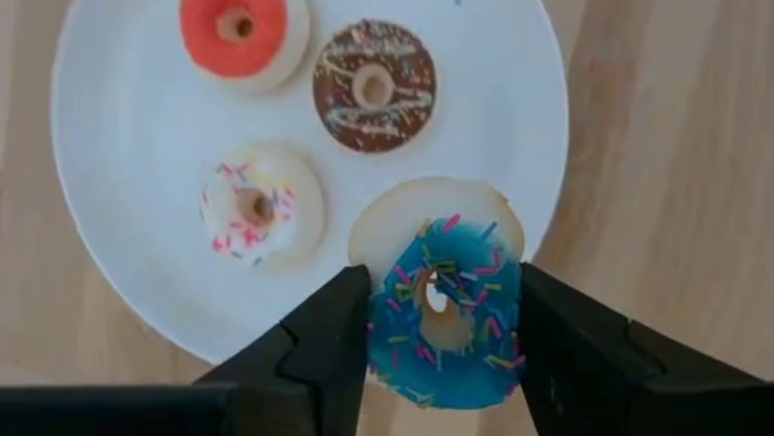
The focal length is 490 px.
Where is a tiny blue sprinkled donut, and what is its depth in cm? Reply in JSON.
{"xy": [446, 313], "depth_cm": 9.7}
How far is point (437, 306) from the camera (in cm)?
9.8
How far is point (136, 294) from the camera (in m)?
0.204
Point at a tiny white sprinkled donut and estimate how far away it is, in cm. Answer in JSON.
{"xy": [253, 204], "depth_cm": 19.1}
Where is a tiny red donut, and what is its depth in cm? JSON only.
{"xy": [237, 18], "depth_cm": 18.0}
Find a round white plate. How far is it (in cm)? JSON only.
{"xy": [129, 111], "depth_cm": 20.1}
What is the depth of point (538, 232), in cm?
17.9
